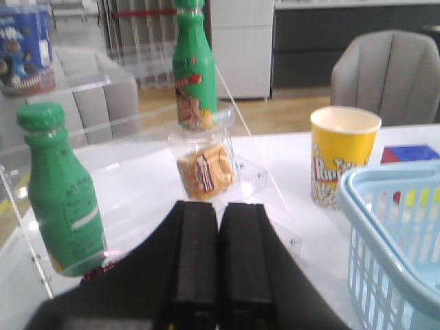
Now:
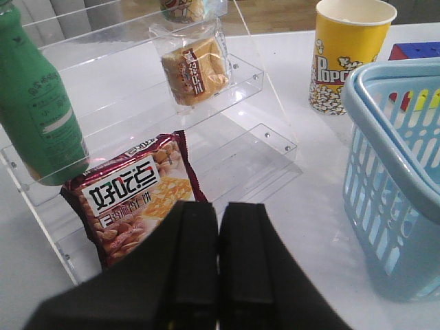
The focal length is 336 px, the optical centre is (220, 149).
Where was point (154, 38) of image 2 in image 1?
[171, 145]
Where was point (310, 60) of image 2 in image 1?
[309, 159]
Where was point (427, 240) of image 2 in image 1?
out of view
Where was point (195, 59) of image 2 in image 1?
[206, 162]
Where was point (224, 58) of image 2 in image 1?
[231, 160]
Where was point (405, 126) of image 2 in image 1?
[400, 223]
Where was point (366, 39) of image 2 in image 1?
[357, 144]
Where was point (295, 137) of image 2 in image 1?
[300, 230]
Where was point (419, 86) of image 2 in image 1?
[407, 186]
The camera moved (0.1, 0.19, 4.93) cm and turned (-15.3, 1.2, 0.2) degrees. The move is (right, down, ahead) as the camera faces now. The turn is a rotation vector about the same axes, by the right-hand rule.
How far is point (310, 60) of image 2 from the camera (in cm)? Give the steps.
Same point in image 1: (309, 159)
Lens distortion: small
With the camera's turn undone = (309, 159) rotated by (15.3, -1.2, -0.2) degrees = (304, 68)
Shift in y = 68 - 60 = 8 px, too small to triangulate
Depth by eye: about 77.6 cm
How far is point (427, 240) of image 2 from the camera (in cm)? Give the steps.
Same point in image 1: out of view, so can't triangulate
Depth by eye: about 28.6 cm
